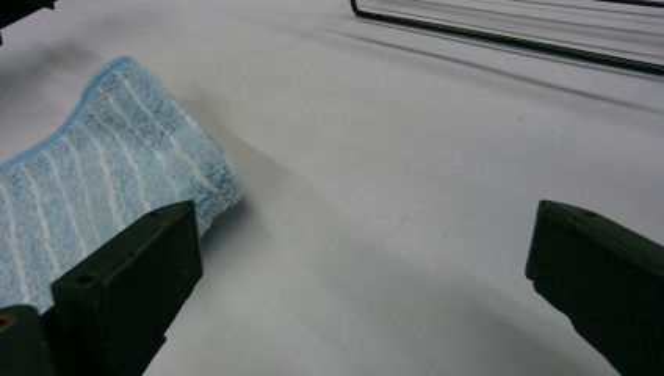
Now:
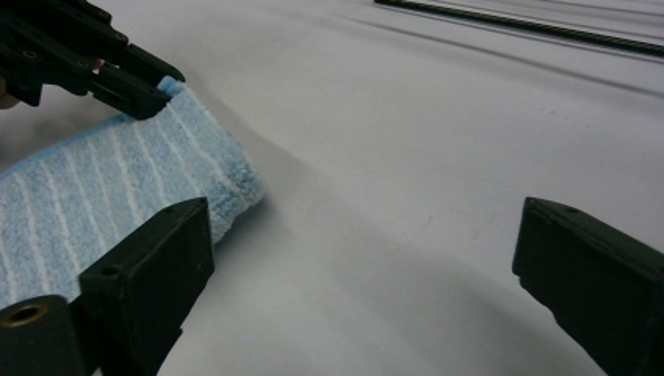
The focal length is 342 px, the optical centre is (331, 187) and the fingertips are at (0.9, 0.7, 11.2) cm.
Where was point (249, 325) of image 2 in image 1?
[227, 323]
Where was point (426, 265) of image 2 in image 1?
[400, 263]
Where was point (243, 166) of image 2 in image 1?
[221, 167]
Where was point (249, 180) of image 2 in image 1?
[228, 180]
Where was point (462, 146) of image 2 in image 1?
[435, 150]
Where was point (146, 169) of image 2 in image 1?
[129, 174]
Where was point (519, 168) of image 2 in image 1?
[488, 170]
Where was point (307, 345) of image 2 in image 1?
[285, 343]
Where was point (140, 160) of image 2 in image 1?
[124, 165]
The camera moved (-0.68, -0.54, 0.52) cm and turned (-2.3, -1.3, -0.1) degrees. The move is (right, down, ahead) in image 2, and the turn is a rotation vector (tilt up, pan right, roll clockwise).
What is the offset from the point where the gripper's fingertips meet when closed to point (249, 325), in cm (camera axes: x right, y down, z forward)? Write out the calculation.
Match in image 1: (227, 323)
Lens distortion: small
Without the rotation = (227, 323) rotated by (2.3, 1.3, 0.1) degrees = (237, 306)
Disparity in y = 306 - 325 = -19 px
Pixels from centre = 306 - 187 = 119 px
Depth = (focal length × move down - pixels from centre × move ahead) / disparity = (342 × (-0.54) - 119 × 0.52) / (-19) = (-184.68 - 61.88) / (-19) = -246.56 / (-19) = 13.0 cm
Right of the camera = (x - centre x) × depth / focal length = (249 - 331) × 13.0 / 342 = -3.1 cm
Down from the camera = (y - centre y) × depth / focal length = (325 - 187) × 13.0 / 342 = 5.2 cm
Offset = (right, down, depth) - fingertips = (-3.1, 5.2, 13.0) - (0.9, 0.7, 11.2) = (-4.0, 4.5, 1.8) cm
Between the fingers? no
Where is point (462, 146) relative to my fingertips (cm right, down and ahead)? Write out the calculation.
Match in image 1: (435, 150)
Lens distortion: small
Without the rotation = (435, 150) rotated by (2.3, 1.3, 0.1) degrees = (444, 136)
Disparity in x = 444 - 462 = -18 px
Pixels from centre = 444 - 331 = 113 px
Depth = (focal length × move right - pixels from centre × move ahead) / disparity = (342 × (-0.68) - 113 × 0.52) / (-18) = (-232.56 - 58.76) / (-18) = -291.32 / (-18) = 16.2 cm
Right of the camera = (x - centre x) × depth / focal length = (462 - 331) × 16.2 / 342 = 6.2 cm
Down from the camera = (y - centre y) × depth / focal length = (146 - 187) × 16.2 / 342 = -1.9 cm
Offset = (right, down, depth) - fingertips = (6.2, -1.9, 16.2) - (0.9, 0.7, 11.2) = (5.3, -2.6, 5.0) cm
Between the fingers? no
